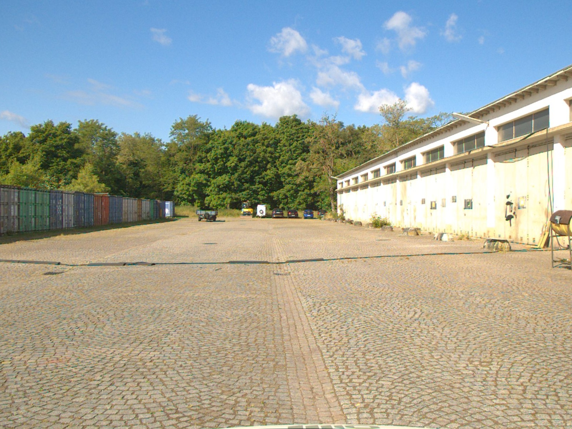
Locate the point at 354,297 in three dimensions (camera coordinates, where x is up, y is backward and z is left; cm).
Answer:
(-141, -1025, -123)

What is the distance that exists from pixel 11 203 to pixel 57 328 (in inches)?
1042

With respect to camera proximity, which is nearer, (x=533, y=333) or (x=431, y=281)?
(x=533, y=333)

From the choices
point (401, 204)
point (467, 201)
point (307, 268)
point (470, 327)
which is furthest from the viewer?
point (401, 204)

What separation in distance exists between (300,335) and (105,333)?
2.44 m

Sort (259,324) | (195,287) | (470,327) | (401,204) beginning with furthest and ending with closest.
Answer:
1. (401,204)
2. (195,287)
3. (259,324)
4. (470,327)

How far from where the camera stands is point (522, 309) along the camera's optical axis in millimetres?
8441

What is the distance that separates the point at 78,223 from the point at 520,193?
105ft

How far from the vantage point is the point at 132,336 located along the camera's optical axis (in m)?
7.09

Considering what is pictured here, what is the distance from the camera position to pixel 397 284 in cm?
1178

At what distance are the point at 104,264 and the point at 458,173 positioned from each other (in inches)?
781

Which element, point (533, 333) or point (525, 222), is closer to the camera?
point (533, 333)

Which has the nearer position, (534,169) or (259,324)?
(259,324)

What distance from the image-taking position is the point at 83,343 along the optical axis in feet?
22.1

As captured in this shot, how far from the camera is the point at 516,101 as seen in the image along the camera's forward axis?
22.6 meters

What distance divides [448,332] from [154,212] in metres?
70.8

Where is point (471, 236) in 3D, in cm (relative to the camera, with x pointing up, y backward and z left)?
(-97, -2620, -849)

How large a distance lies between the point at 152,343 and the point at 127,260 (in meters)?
12.2

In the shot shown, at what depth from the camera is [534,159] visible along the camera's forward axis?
21.5 meters

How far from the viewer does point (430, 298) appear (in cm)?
970

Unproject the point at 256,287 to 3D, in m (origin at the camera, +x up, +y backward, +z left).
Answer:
(-1.41, -11.65, 0.59)

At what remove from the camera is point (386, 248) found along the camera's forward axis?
2114 cm

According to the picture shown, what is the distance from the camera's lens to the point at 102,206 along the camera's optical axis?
49618mm
